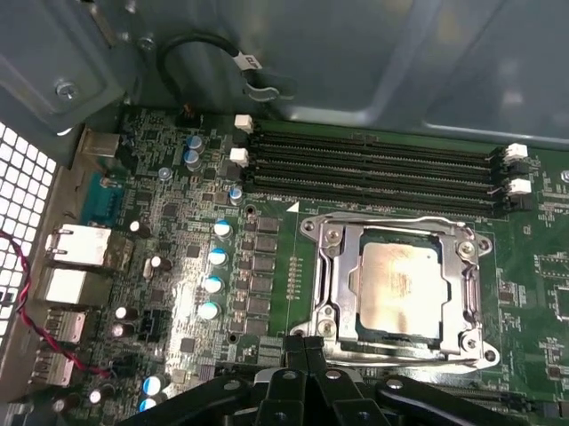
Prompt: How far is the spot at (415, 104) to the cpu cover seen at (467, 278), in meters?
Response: Estimated: 0.093 m.

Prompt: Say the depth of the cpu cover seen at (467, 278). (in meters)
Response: The cpu cover seen at (467, 278) sits about 0.177 m away.

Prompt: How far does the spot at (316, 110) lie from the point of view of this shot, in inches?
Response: Approximately 8.0 in.

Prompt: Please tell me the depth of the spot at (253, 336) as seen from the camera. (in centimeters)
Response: It's roughly 17.2 cm from the lens.

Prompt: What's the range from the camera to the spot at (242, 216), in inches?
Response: 7.4 in, roughly.

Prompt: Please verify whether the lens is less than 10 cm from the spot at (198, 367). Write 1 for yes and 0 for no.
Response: 0

